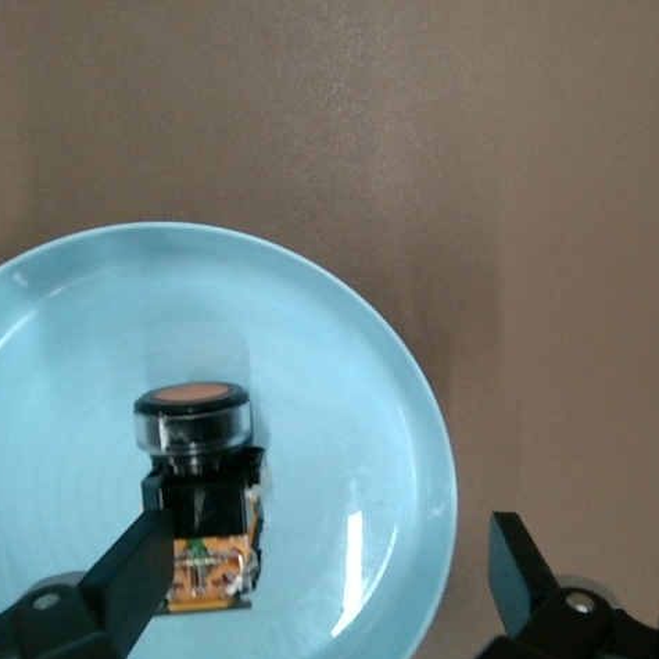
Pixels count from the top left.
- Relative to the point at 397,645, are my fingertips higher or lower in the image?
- In the image, the fingertips appear higher than the point at 397,645.
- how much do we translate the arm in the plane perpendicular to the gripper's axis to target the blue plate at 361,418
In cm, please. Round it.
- Right 1 centimetre, up 3 centimetres.
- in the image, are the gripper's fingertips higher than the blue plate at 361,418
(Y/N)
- N.
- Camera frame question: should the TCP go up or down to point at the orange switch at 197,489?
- Up.
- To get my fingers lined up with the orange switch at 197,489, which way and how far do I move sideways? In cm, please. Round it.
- Left 4 centimetres.
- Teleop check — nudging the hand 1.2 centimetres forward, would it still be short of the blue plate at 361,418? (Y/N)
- Y.
